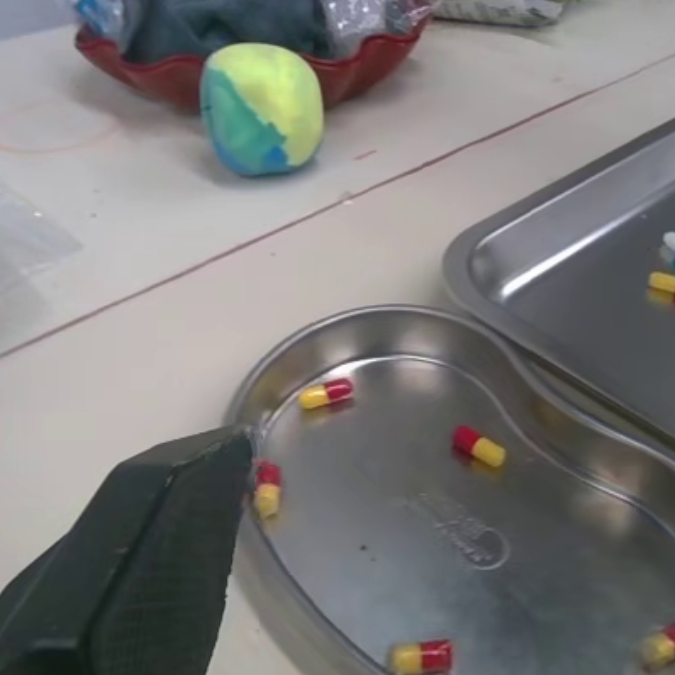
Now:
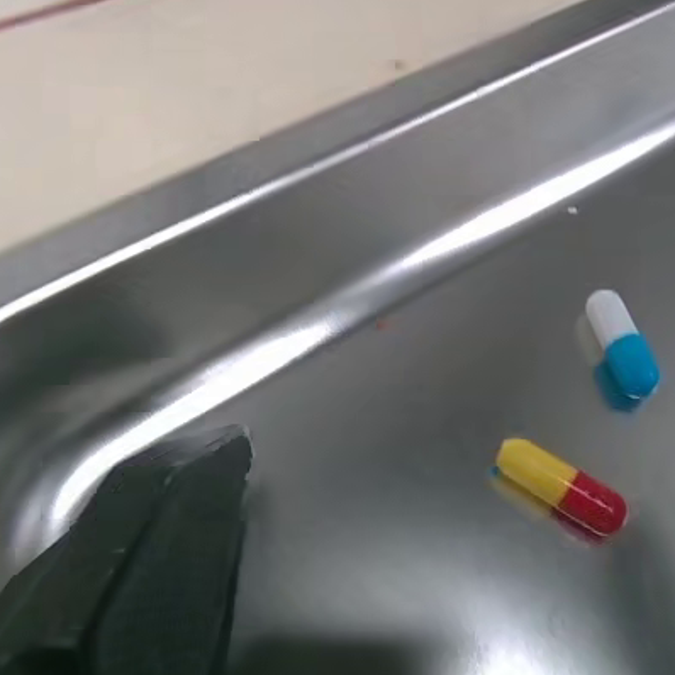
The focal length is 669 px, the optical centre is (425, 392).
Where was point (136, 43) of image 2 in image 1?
[442, 181]
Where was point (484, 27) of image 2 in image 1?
[583, 161]
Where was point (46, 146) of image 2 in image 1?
[432, 216]
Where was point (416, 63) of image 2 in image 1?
[561, 176]
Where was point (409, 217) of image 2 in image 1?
[588, 220]
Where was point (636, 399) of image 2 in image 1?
out of view
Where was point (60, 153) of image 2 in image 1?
[439, 217]
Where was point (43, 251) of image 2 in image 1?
[488, 225]
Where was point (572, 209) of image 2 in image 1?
[643, 214]
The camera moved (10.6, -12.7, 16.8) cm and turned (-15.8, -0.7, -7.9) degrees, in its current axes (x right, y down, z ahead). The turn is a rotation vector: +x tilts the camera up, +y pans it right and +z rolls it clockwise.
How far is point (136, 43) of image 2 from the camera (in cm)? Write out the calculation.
Same point in image 1: (442, 181)
Lens distortion: too large to triangulate
Estimated depth ≈ 15.8 cm
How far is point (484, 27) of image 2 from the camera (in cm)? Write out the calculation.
Same point in image 1: (583, 161)
Lens distortion: small
With the camera's turn undone = (583, 161) rotated by (15.8, 0.7, 7.9) degrees = (664, -44)
Shift in x = 664 - 484 = 180 px
Pixels from centre = 664 - 425 = 239 px
Depth = (focal length · move right - pixels from centre · move ahead) / shift = (669 · 10.6 - 239 · 16.8) / 180 = (7091.4 - 4015.2) / 180 = 3076.2 / 180 = 17.1 cm
